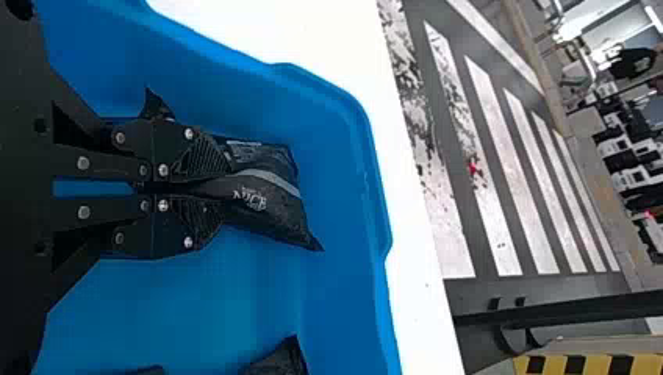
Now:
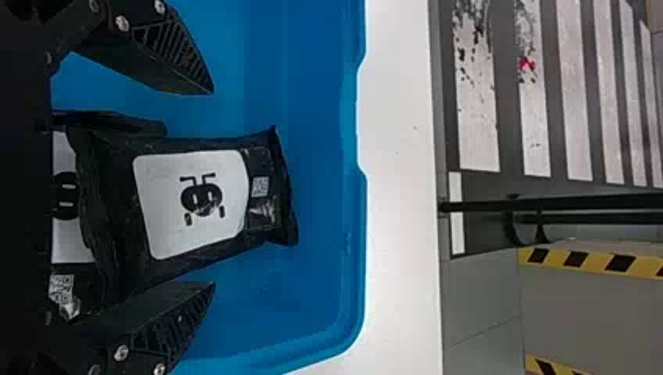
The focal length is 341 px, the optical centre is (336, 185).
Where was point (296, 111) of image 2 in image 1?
[318, 306]
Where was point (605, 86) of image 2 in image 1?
[544, 184]
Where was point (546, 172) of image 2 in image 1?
[517, 270]
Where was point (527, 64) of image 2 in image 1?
[476, 172]
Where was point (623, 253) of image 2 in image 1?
[618, 353]
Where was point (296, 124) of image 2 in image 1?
[319, 321]
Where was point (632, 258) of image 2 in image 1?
[630, 358]
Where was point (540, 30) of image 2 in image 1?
[479, 143]
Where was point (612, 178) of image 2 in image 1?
[575, 268]
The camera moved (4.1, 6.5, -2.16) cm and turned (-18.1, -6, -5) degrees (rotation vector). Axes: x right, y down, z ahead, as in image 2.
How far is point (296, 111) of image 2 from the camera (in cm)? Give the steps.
Match in image 1: (318, 306)
Lens distortion: small
Corrected for the turn = (318, 306) rotated by (18.1, 6, 5) degrees = (349, 193)
Shift in y = 193 - 111 = 82 px
Pixels from centre = 193 - 185 = 8 px
Depth = (focal length * move down - pixels from centre * move ahead) / shift = (341 * 6.5 - 8 * (-2.16)) / 82 = (2216.5 - (-17.28)) / 82 = 2233.78 / 82 = 27.2 cm
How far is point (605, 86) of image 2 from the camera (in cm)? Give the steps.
Match in image 1: (544, 184)
Lens distortion: small
Corrected for the turn = (544, 184) rotated by (18.1, 6, 5) degrees = (612, 91)
Shift in x = 612 - 605 = 7 px, too small to triangulate
Estimated depth ≈ 336.1 cm
